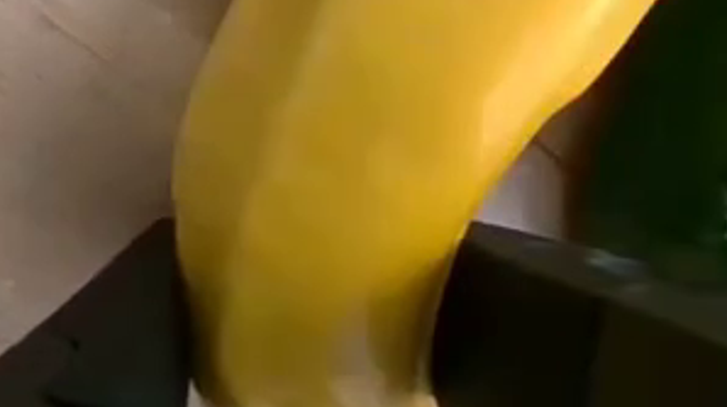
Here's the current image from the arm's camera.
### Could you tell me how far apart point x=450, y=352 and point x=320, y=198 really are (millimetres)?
Approx. 24 millimetres.

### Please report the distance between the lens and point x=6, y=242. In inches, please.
Approx. 4.1 inches.

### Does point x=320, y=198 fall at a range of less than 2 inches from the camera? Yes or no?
No.

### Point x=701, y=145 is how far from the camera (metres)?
Approx. 0.106 metres.

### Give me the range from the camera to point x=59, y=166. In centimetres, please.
Approx. 10.1 centimetres.

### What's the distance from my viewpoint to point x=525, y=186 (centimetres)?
Approx. 12.8 centimetres.

